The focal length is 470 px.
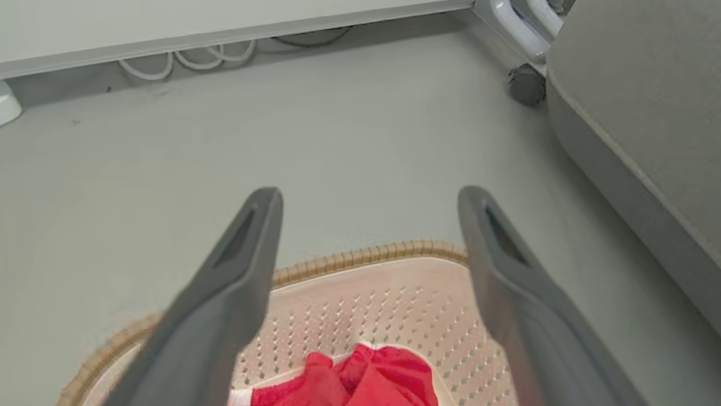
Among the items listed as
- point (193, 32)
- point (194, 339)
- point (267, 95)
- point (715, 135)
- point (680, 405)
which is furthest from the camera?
point (267, 95)

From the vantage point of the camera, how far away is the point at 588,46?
482 mm

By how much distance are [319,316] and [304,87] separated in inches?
14.95

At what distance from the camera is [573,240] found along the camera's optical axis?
556 mm

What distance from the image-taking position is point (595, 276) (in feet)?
1.741

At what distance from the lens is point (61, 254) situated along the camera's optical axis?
46.2 centimetres

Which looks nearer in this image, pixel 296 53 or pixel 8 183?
pixel 8 183

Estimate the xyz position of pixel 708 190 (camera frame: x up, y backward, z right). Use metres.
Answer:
(0.010, -0.396, 0.307)

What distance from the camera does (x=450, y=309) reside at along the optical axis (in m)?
0.367

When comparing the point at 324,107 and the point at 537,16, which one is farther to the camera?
the point at 537,16

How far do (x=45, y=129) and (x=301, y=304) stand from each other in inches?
16.14

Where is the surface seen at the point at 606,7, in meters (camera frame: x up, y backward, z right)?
(0.199, -0.452, 0.250)

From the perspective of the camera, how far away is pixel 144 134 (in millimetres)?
560

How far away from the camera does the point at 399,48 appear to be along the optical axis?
73.0 centimetres

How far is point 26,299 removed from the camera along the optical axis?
433 mm

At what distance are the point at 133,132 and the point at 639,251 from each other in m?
0.620

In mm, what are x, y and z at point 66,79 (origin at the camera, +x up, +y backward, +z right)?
(156, -593, -370)

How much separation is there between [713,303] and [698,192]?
0.115 m

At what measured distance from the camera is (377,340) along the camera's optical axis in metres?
0.408

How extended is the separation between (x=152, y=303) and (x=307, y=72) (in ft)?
1.217

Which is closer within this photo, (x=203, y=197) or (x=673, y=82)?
(x=673, y=82)

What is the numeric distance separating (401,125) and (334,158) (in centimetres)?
11.1

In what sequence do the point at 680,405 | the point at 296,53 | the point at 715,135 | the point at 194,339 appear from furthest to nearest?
the point at 296,53, the point at 680,405, the point at 715,135, the point at 194,339
